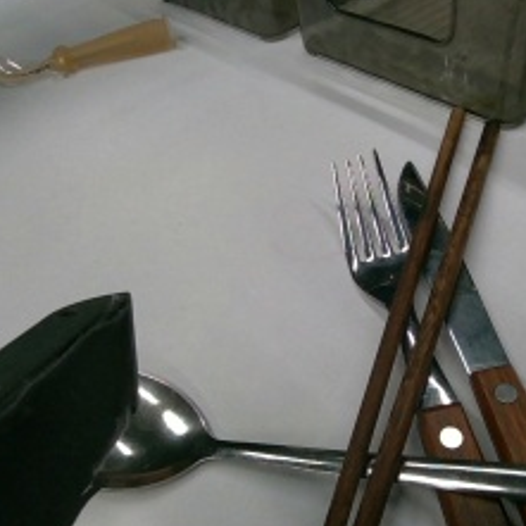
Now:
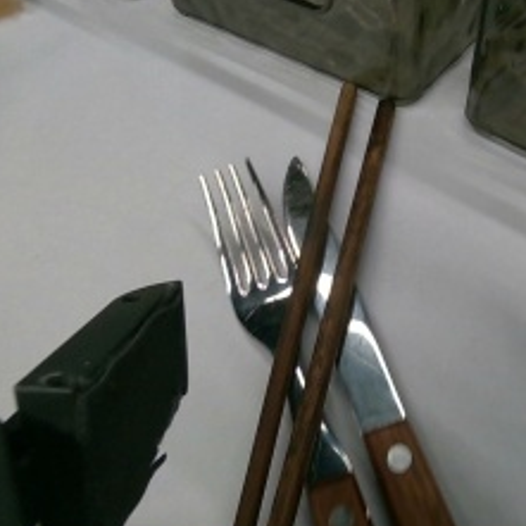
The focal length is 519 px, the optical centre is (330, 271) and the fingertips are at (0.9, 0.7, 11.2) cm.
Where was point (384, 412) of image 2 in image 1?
[490, 359]
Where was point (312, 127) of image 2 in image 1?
[425, 141]
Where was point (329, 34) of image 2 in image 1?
[445, 66]
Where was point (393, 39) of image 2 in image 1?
[504, 70]
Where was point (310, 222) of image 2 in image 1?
[422, 211]
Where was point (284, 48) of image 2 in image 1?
[401, 80]
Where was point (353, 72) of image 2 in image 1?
[463, 99]
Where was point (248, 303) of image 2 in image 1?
[364, 269]
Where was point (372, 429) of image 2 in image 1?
[479, 370]
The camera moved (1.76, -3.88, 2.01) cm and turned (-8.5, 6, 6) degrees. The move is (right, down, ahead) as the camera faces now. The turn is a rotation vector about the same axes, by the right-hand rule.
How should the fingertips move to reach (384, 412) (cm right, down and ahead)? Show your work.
In image 1: (490, 359)
Lens distortion: small
With the camera's turn undone = (490, 359) rotated by (8.5, -6, -6) degrees = (435, 266)
Shift in y = 266 - 412 = -146 px
Pixels from centre = 266 - 271 = -5 px
Depth = (focal length * move down - pixels from centre * move ahead) / shift = (519 * (-3.88) - (-5) * 2.01) / (-146) = (-2013.72 - (-10.05)) / (-146) = -2003.67 / (-146) = 13.7 cm
Right of the camera = (x - centre x) * depth / focal length = (384 - 330) * 13.7 / 519 = 1.4 cm
Down from the camera = (y - centre y) * depth / focal length = (412 - 271) * 13.7 / 519 = 3.7 cm
From the fingertips = (right, down, depth) - fingertips = (1.4, 3.7, 13.7) - (0.9, 0.7, 11.2) = (0.5, 3.0, 2.5) cm
Is that point where the fingertips would close? no
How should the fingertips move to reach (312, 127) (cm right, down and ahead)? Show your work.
In image 1: (425, 141)
Lens distortion: small
With the camera's turn undone = (425, 141) rotated by (8.5, -6, -6) degrees = (354, 51)
Shift in y = 51 - 127 = -76 px
Pixels from centre = 51 - 271 = -220 px
Depth = (focal length * move down - pixels from centre * move ahead) / shift = (519 * (-3.88) - (-220) * 2.01) / (-76) = (-2013.72 - (-442.2)) / (-76) = -1571.52 / (-76) = 20.7 cm
Right of the camera = (x - centre x) * depth / focal length = (312 - 330) * 20.7 / 519 = -0.7 cm
Down from the camera = (y - centre y) * depth / focal length = (127 - 271) * 20.7 / 519 = -5.7 cm
From the fingertips = (right, down, depth) - fingertips = (-0.7, -5.7, 20.7) - (0.9, 0.7, 11.2) = (-1.6, -6.4, 9.5) cm
Is that point where the fingertips would close? no
